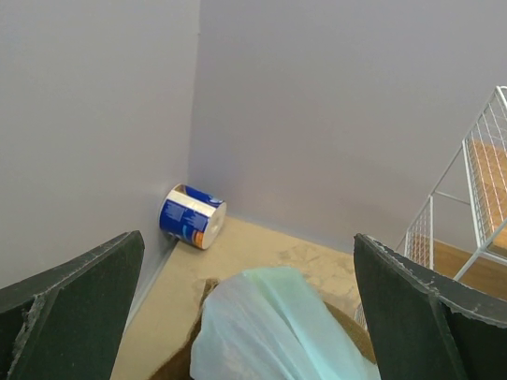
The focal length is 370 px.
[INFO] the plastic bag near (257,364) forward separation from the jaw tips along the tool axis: 0.2 inches
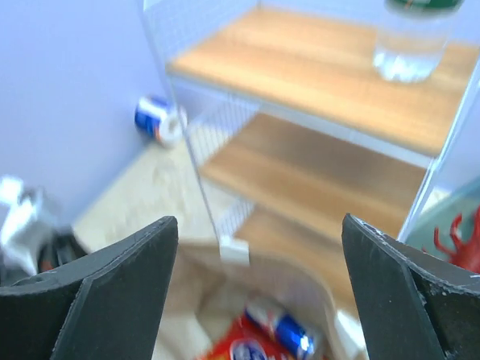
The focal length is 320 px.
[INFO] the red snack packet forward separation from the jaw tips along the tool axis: 0.8 inches
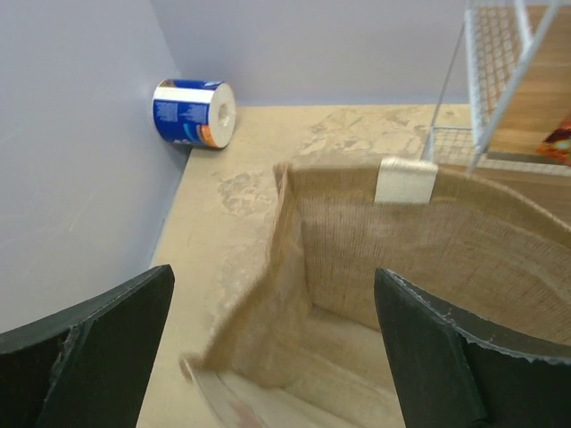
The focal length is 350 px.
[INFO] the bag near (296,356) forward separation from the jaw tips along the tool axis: 2.7 inches
